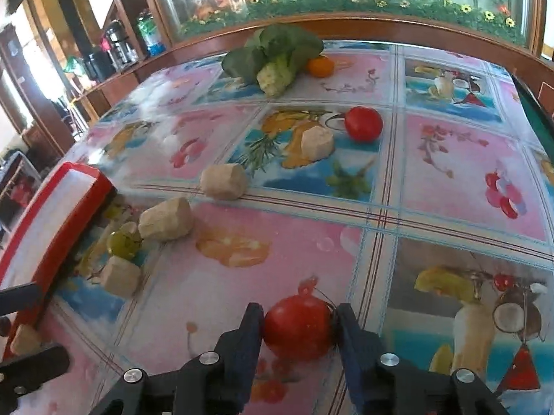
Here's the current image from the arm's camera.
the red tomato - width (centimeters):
3.3
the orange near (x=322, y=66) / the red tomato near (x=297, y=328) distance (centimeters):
30.4
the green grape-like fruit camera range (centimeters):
15.7
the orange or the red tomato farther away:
orange
